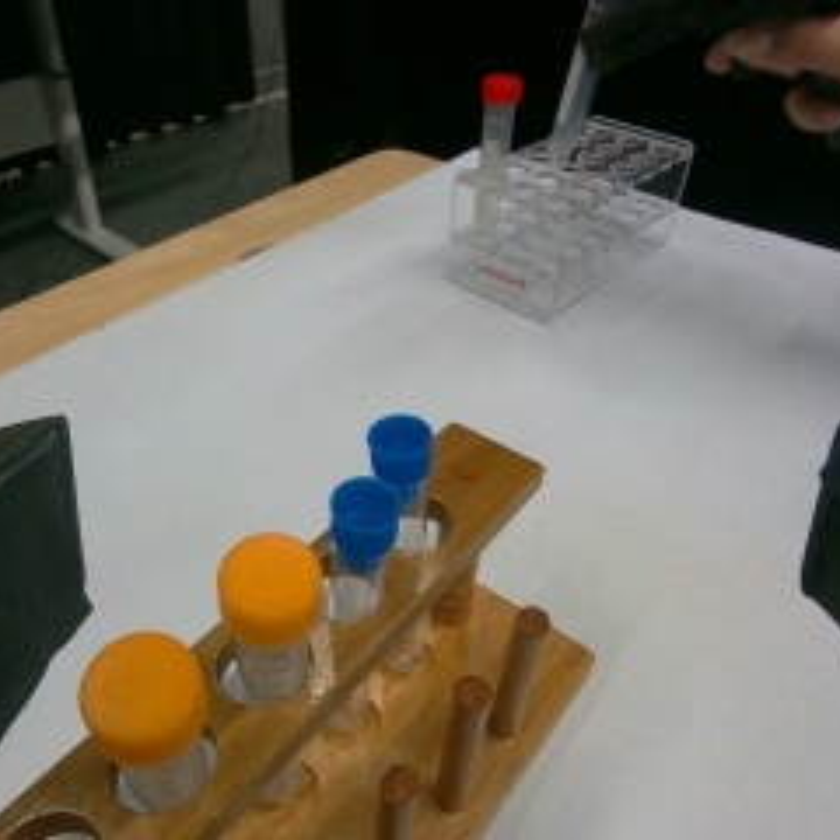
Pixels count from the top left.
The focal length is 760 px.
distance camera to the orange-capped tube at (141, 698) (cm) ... 12.9
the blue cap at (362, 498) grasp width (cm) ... 1.4
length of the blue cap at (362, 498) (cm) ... 2.1
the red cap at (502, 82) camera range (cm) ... 42.1
